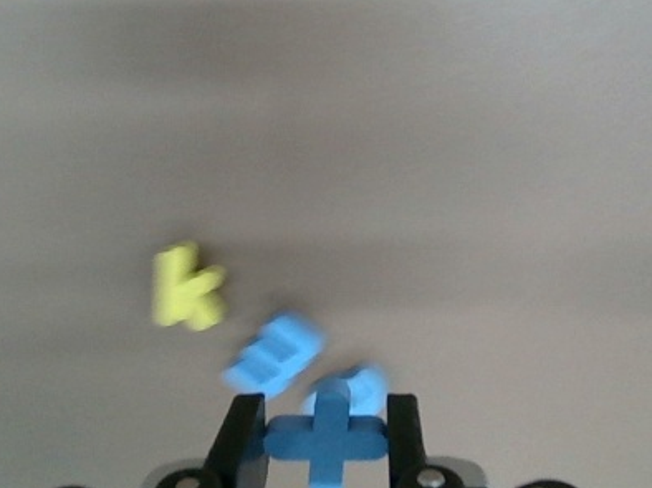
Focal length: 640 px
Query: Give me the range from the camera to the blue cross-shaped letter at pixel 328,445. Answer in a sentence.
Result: From the viewpoint of this photo, the blue cross-shaped letter at pixel 328,445 is 15.5 centimeters away.
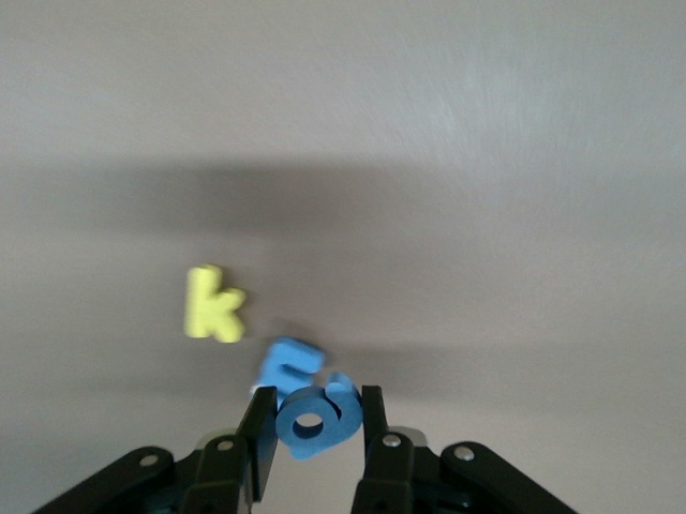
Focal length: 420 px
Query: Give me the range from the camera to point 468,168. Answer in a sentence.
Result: From the viewpoint of this photo, point 468,168 is 17.4 centimeters away.
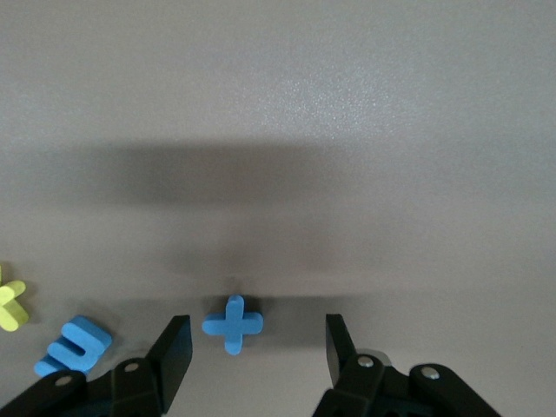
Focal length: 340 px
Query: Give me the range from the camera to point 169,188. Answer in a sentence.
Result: From the viewpoint of this photo, point 169,188 is 15.9 centimeters away.
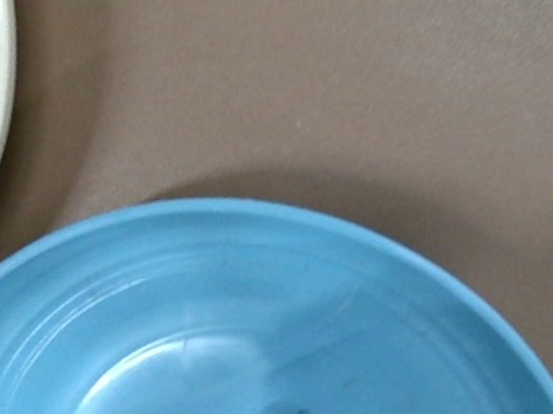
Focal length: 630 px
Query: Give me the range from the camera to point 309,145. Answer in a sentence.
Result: From the viewpoint of this photo, point 309,145 is 17.6 centimeters away.
